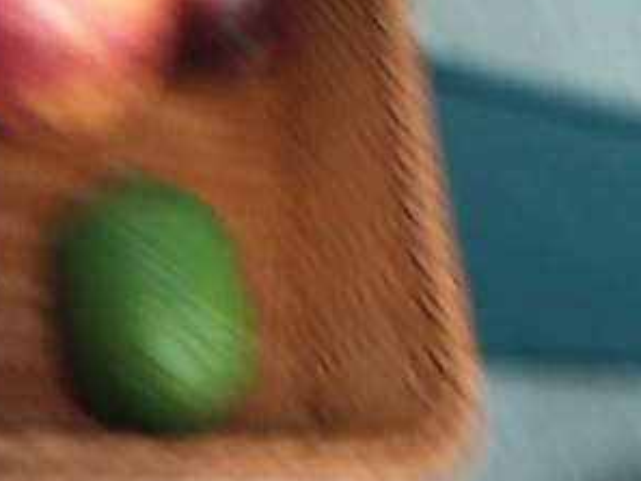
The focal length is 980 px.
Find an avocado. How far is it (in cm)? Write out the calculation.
Pixel: (156, 335)
Edges: (59, 318), (245, 290)
Size in pixels = √((245 - 59)² + (318 - 290)²) = 188 px
Real size ≈ 5.2 cm
Distance = focal length × real size / size in pixels = 980 × 5.2 / 188 = 27.1 cm
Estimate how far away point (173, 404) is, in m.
0.268
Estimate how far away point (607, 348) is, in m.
0.446
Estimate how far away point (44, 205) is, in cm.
32.4
